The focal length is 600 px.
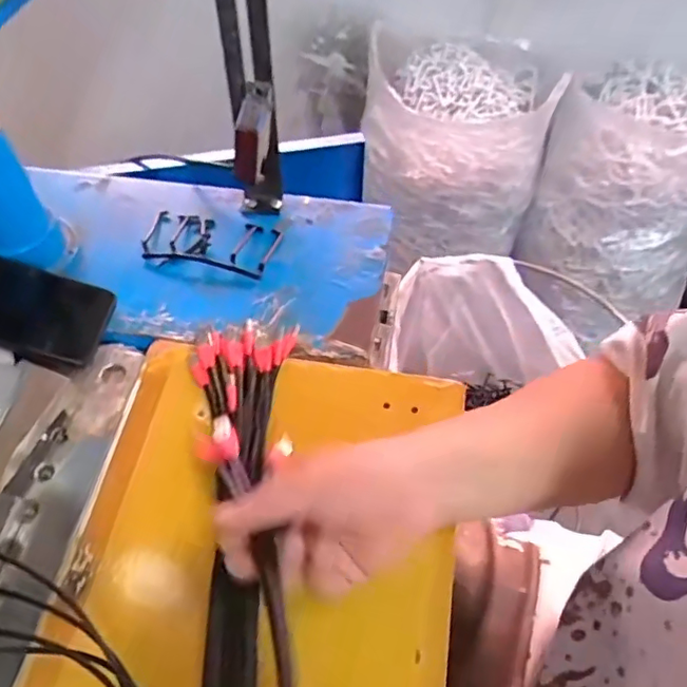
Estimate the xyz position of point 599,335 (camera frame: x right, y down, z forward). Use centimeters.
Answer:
(50.7, -1.3, 123.2)

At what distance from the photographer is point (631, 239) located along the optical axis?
1102 millimetres

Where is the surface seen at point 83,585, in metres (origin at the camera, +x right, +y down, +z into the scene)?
(-0.174, 0.162, 0.380)

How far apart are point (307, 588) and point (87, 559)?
157 millimetres

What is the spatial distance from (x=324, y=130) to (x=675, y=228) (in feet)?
2.496

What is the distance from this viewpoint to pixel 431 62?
1.081 m

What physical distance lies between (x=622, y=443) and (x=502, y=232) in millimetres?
852

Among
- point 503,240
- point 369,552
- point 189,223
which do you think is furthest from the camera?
point 503,240

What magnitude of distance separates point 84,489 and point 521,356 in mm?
721

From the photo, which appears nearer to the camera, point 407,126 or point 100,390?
point 100,390

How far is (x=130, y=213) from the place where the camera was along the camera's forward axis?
0.581 metres

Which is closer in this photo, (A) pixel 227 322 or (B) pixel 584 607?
(B) pixel 584 607

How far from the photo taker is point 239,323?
512mm

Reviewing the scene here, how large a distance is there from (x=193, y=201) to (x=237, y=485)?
0.314 metres

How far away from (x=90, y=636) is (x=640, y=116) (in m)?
1.107

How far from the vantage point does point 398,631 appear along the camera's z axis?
37.2 cm

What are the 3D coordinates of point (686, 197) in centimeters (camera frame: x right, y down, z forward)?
(57.2, -24.0, 106.7)

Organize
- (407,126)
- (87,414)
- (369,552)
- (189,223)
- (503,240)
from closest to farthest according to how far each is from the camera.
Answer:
1. (369,552)
2. (87,414)
3. (189,223)
4. (407,126)
5. (503,240)

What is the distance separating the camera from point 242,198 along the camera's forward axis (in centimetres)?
58.4

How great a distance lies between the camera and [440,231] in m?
1.179

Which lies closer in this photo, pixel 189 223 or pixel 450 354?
pixel 189 223

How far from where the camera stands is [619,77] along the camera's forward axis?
1112 mm

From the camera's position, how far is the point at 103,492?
1.386 feet
